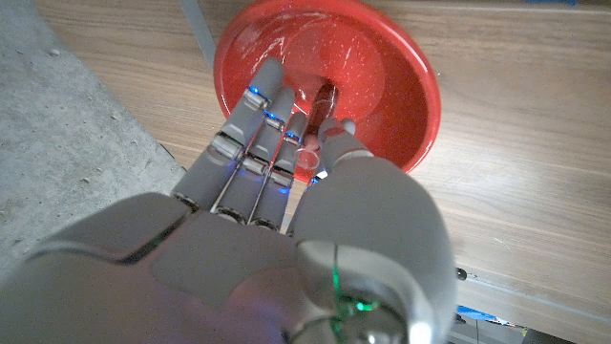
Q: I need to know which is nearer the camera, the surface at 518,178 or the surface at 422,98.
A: surface at 422,98
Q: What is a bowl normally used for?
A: A bowl is normally used for holding food or other items.
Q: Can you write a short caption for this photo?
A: A grey robotic hand reaches toward a round red container on a wood-grain surface.
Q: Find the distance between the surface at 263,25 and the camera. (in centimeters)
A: 14.3
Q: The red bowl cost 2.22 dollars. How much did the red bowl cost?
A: 2.22 dollars
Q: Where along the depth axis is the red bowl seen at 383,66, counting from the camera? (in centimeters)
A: 16.2
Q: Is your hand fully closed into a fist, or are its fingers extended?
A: My hand is not closed into a fist; its fingers are extended.
